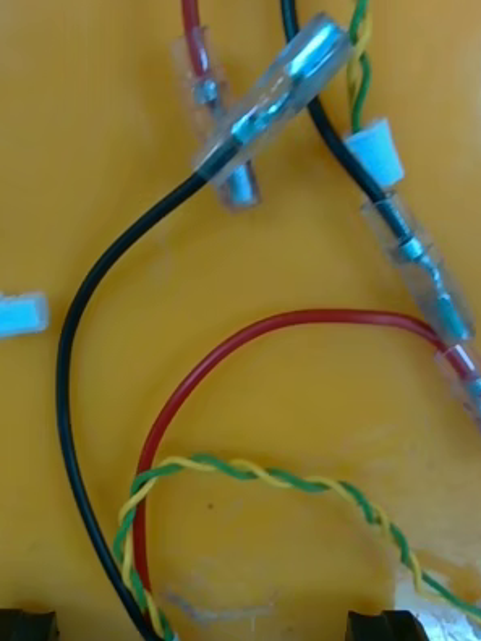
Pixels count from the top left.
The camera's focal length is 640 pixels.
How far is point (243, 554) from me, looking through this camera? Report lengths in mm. 100
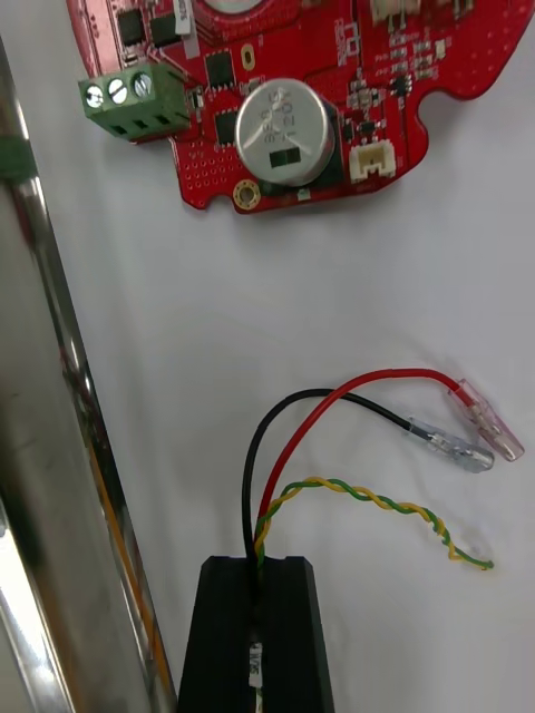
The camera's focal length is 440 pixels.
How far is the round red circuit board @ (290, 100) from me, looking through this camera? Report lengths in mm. 70
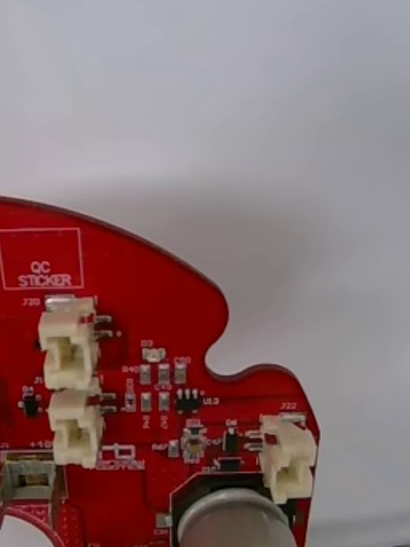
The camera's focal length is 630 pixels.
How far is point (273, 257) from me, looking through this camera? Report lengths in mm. 129
